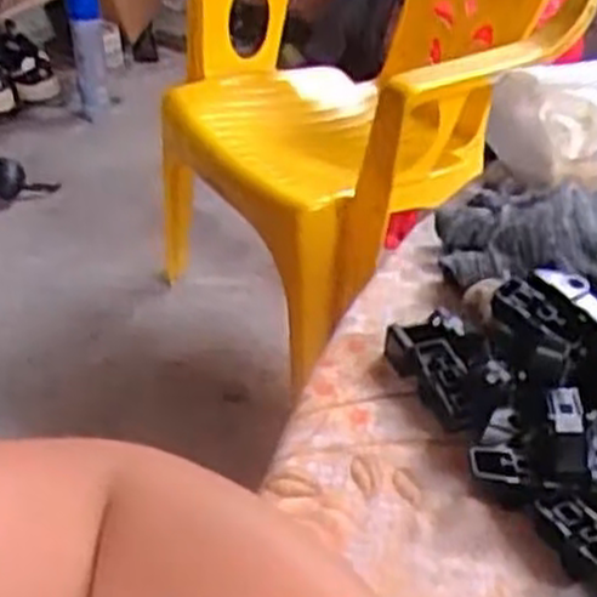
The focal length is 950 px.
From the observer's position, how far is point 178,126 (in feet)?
4.494

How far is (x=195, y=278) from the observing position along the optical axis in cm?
169.9

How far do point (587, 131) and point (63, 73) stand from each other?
1.543 metres

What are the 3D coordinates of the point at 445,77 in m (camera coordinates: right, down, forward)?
(0.182, -0.271, 1.182)

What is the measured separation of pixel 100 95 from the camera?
195.8 cm

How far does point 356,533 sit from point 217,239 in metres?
1.393

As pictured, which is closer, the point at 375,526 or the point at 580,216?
the point at 375,526

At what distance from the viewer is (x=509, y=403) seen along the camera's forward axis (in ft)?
1.331

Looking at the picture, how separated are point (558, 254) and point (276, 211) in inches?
31.32

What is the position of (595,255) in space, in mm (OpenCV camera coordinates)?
(153, -22, 486)

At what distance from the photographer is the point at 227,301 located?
5.428ft

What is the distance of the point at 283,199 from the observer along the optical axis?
1.242 metres

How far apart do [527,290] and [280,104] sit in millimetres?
1054

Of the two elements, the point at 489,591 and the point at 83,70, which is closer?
the point at 489,591

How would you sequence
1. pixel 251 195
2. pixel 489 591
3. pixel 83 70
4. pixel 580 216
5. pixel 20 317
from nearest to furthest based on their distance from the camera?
pixel 489 591 < pixel 580 216 < pixel 251 195 < pixel 20 317 < pixel 83 70

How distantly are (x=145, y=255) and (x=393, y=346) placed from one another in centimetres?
129.5

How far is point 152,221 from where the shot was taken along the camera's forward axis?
5.680ft

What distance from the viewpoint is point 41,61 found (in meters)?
1.872

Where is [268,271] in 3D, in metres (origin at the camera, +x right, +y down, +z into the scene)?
(-0.050, -0.046, 1.659)

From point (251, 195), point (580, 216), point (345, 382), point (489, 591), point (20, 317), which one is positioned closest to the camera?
point (489, 591)

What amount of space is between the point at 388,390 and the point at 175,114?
3.310 ft

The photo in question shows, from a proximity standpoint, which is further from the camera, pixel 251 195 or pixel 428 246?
pixel 251 195

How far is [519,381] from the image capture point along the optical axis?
1.343 feet
